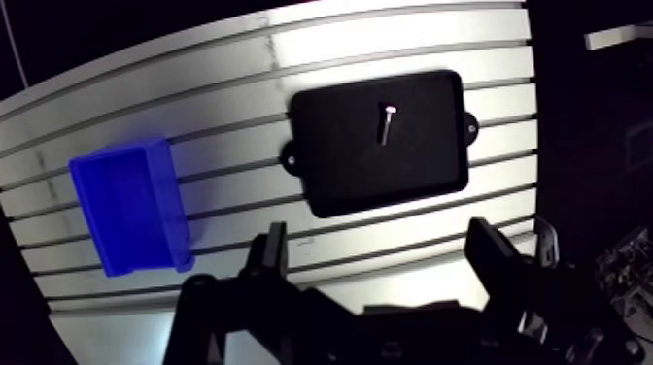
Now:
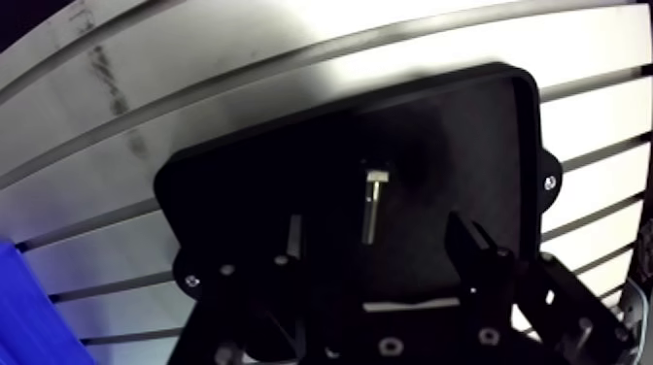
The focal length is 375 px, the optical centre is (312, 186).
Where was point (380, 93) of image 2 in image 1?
[393, 77]
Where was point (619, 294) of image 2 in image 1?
[533, 222]
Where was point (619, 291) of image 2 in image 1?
[532, 220]
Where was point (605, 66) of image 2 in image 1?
[503, 75]
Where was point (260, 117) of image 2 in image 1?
[341, 81]
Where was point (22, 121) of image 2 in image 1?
[208, 63]
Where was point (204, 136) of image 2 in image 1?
[314, 86]
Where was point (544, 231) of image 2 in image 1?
[470, 159]
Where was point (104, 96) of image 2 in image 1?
[267, 59]
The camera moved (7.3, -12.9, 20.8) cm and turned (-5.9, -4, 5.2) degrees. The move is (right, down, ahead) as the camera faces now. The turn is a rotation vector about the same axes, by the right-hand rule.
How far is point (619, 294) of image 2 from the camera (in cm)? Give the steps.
Same point in image 1: (533, 222)
Lens distortion: too large to triangulate
Depth by eye ≈ 25.2 cm
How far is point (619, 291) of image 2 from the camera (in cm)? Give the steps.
Same point in image 1: (532, 220)
Lens distortion: too large to triangulate
Depth by eye ≈ 25.1 cm
